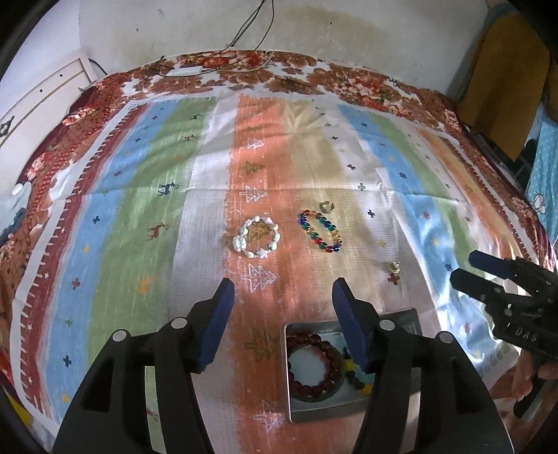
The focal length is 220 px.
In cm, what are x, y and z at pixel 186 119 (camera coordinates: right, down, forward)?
(-23.1, -26.7, 43.0)

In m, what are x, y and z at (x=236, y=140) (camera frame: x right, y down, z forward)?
(-0.092, -0.181, 0.399)

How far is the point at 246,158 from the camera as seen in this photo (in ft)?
1.22

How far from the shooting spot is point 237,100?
0.50 m

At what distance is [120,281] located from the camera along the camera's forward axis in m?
0.21

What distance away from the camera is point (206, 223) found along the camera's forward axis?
0.28m

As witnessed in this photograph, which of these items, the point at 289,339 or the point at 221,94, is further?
the point at 221,94

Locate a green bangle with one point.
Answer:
(303, 393)

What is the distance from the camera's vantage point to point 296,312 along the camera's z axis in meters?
0.23

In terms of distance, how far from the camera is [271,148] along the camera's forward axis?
0.40 meters

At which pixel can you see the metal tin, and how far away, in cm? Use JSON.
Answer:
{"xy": [289, 412], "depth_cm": 11.6}

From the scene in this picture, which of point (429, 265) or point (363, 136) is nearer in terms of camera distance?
point (429, 265)

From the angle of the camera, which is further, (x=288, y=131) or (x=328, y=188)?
(x=288, y=131)

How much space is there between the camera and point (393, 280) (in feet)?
0.89

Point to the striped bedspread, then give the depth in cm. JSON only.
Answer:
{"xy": [146, 217], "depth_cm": 27.1}

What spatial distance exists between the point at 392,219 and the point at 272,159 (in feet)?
0.78

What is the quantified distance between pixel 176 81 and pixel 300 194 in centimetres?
68.2

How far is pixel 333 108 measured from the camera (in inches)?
22.26

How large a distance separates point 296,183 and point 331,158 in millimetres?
112

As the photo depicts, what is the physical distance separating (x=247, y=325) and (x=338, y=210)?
0.22m
